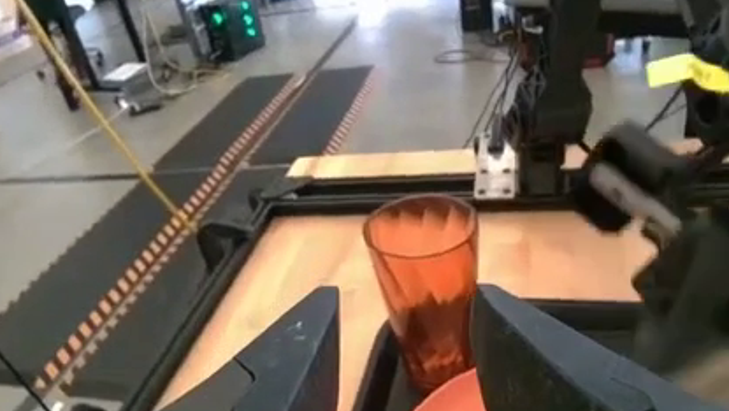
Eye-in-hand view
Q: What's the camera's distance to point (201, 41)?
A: 478 cm
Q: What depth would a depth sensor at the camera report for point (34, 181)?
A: 328 cm
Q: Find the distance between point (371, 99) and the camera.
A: 353 cm
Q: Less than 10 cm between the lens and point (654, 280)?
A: No
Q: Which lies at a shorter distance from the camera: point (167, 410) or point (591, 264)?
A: Point (167, 410)
